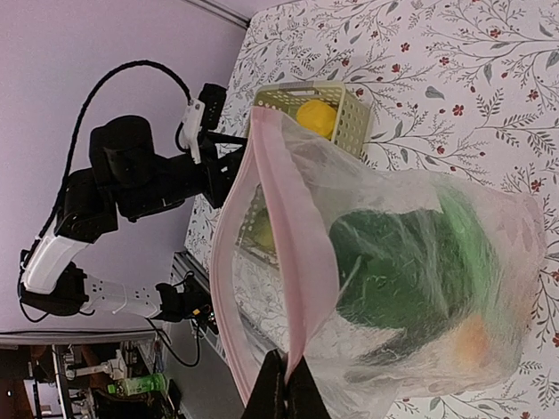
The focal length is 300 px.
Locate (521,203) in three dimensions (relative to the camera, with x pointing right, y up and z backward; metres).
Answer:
(0.277, 0.006, -0.271)

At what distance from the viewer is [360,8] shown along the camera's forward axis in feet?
1.53

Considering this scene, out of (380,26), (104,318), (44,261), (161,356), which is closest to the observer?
(44,261)

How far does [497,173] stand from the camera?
299 millimetres

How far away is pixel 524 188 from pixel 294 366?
34.8cm

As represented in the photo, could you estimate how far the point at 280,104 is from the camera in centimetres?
55.9

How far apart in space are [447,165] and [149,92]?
2.296 ft

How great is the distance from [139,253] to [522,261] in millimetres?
891

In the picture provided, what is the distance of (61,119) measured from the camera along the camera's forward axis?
0.58m

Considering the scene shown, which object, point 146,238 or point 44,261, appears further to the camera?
point 146,238

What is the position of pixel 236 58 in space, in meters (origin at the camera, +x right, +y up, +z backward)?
(-0.129, 0.449, -0.820)

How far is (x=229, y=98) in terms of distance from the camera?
0.76m

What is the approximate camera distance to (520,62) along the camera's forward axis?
0.27 meters

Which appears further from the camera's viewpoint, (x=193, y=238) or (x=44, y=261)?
(x=193, y=238)

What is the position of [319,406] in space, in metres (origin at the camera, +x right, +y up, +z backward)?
(0.009, -0.047, -0.062)

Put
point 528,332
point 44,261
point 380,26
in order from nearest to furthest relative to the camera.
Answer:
point 528,332 → point 44,261 → point 380,26

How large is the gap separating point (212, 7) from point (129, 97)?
1.123 ft

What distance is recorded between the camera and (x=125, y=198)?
1.059ft

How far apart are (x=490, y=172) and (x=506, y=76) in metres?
0.13

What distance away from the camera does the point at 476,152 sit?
0.32 meters

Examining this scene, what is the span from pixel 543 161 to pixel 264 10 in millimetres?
735

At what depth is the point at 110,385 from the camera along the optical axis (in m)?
0.80

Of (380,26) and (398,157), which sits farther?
(380,26)
